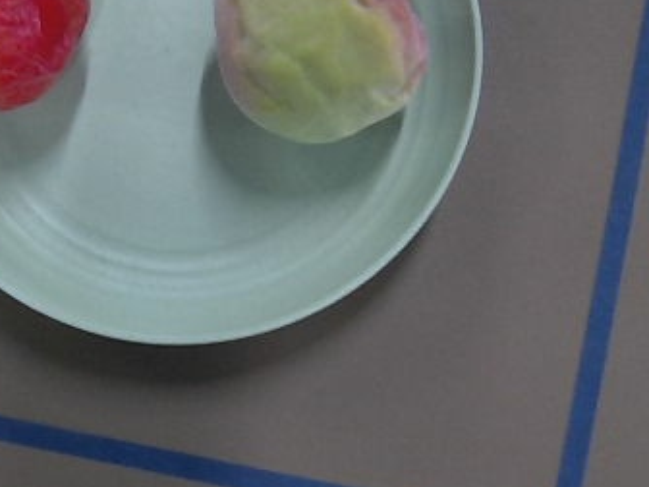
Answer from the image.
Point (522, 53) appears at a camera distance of 387 mm.
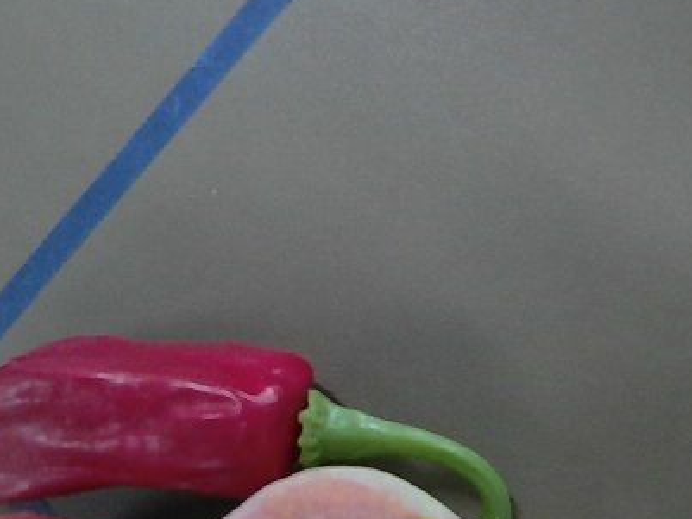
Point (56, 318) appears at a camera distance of 226 mm.
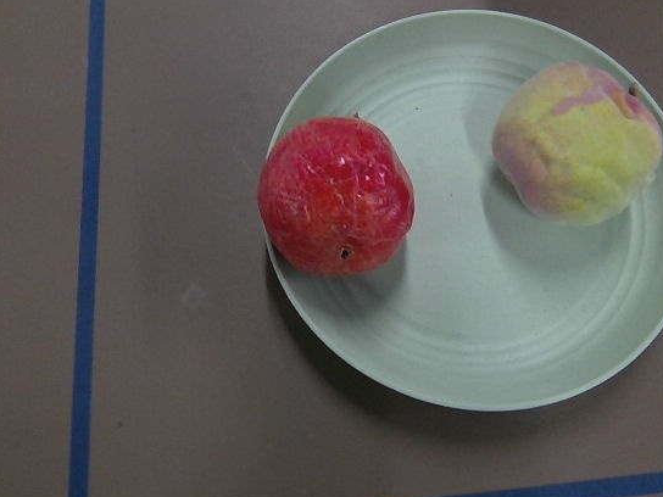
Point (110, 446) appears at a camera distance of 296 mm.
